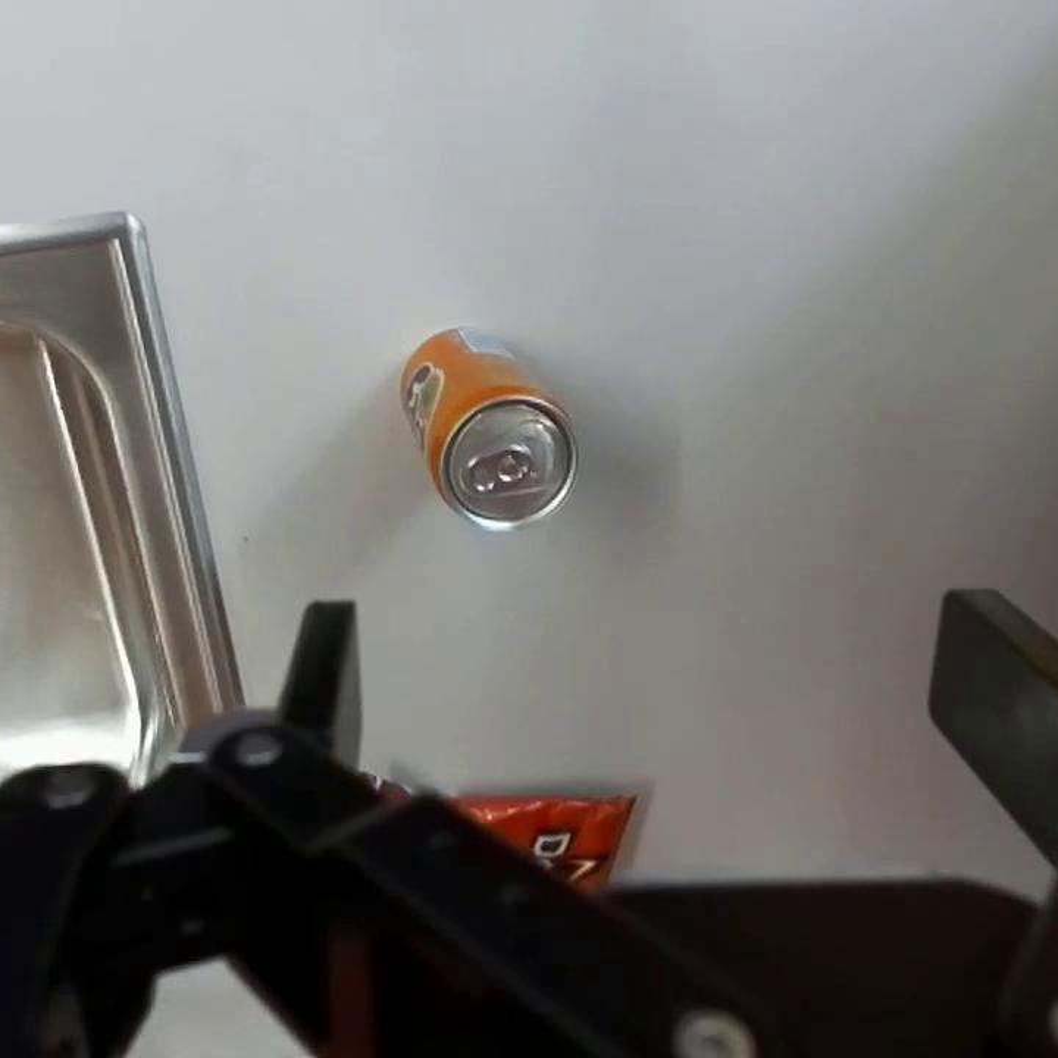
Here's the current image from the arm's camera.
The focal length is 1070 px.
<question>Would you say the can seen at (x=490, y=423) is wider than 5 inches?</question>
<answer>No.</answer>
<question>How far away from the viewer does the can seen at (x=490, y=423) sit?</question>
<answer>Roughly 0.395 meters.</answer>
